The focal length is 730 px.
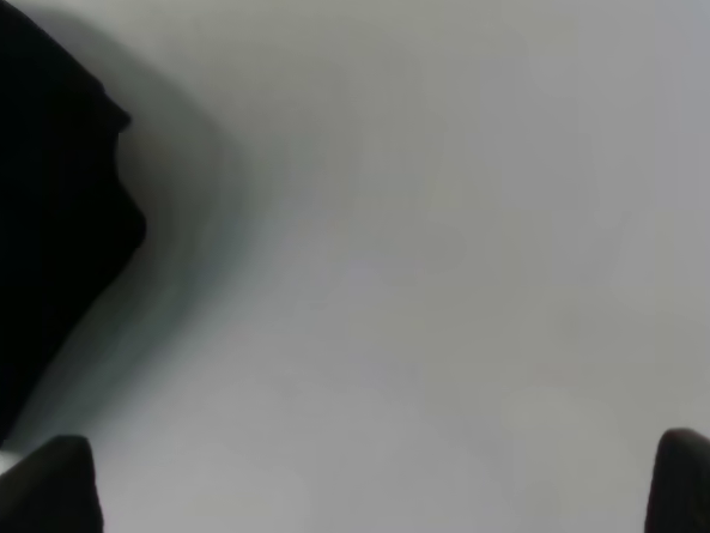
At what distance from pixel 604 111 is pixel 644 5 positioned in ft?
0.11

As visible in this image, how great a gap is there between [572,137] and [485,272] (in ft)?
0.18

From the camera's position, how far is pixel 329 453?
28.6 centimetres

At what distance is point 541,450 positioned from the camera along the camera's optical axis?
0.849ft

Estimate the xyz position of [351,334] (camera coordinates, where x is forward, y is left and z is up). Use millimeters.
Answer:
(280, 1, -26)

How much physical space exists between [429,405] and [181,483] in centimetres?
11.6

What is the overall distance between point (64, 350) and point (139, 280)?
0.04 meters

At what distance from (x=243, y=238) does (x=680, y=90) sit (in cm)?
16.5

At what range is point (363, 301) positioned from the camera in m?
0.28

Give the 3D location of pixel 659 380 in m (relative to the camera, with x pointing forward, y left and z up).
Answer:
(0.244, -0.101, -0.038)

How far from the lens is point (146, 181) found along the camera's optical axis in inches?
11.98

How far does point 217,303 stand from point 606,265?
15.1cm

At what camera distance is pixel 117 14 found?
11.82 inches

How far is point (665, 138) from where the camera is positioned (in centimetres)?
23.6

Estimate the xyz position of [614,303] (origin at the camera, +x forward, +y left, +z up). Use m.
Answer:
(0.247, -0.087, -0.012)

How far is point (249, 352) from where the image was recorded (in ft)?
0.97

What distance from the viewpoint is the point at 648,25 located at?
235 millimetres

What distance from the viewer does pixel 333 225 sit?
0.913 ft
